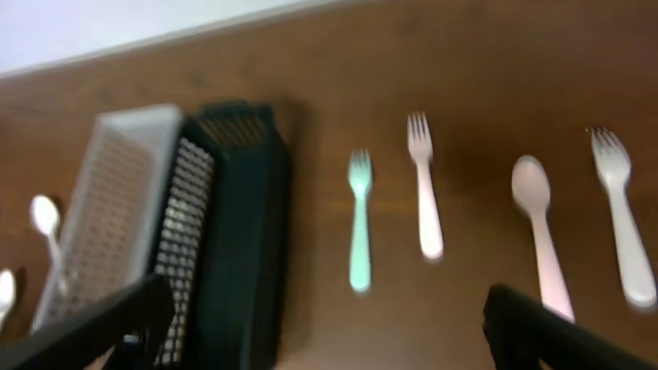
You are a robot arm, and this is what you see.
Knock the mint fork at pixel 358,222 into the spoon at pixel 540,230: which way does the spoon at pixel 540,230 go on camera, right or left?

Right.

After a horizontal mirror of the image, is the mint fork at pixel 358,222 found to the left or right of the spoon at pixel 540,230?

Right.

